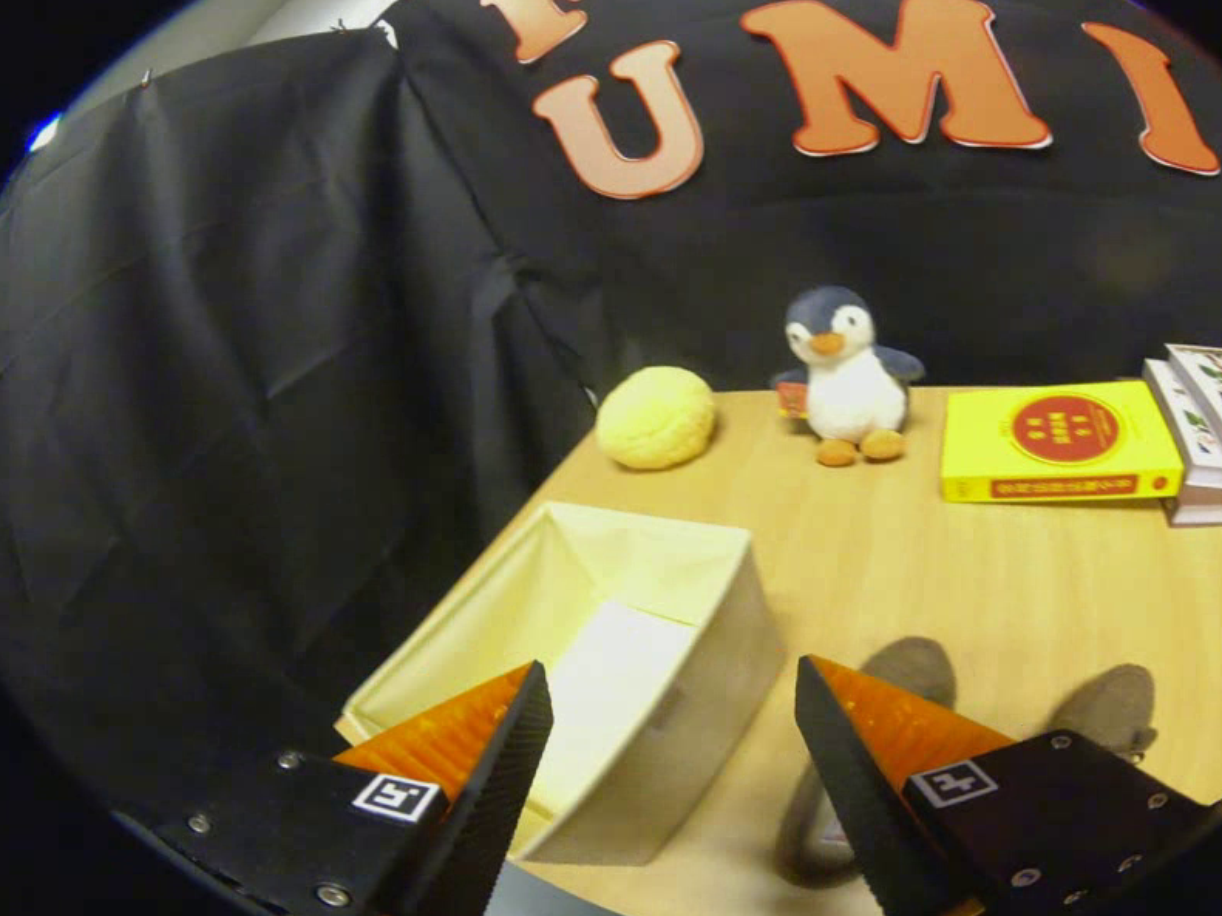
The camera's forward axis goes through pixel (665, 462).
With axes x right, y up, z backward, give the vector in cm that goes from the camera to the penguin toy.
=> (21.3, 11.4, -53.9)
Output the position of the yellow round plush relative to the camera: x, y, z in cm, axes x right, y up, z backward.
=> (-1.4, 6.6, -63.1)
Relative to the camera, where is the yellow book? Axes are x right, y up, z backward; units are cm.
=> (39.5, 2.2, -40.8)
